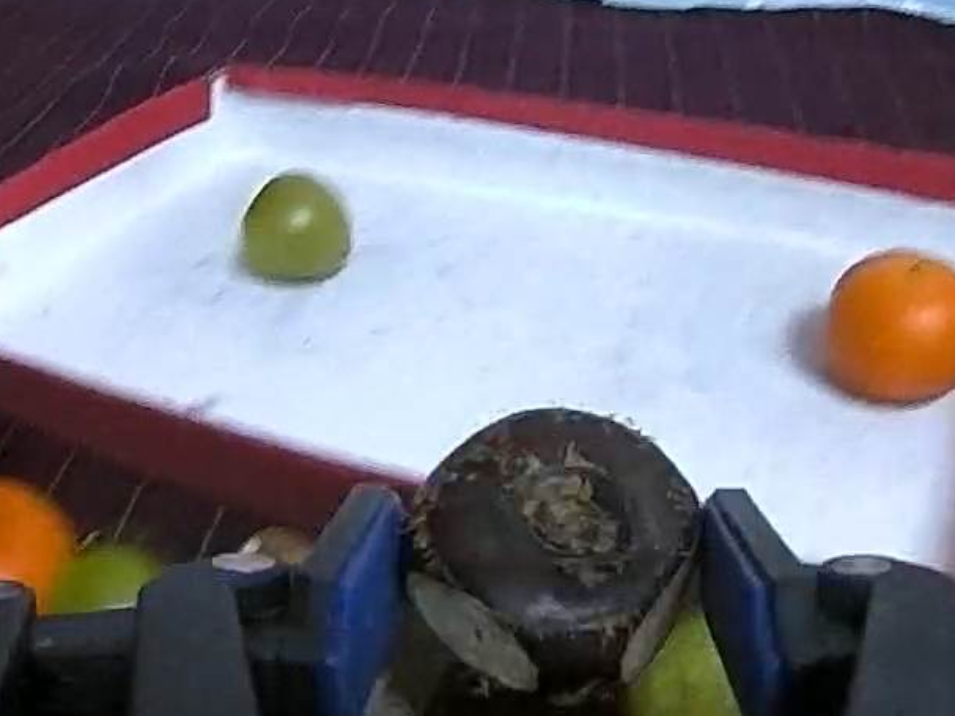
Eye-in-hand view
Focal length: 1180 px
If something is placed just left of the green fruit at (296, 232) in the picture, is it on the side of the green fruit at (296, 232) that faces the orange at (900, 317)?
no
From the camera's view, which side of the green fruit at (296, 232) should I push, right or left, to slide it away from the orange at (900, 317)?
right
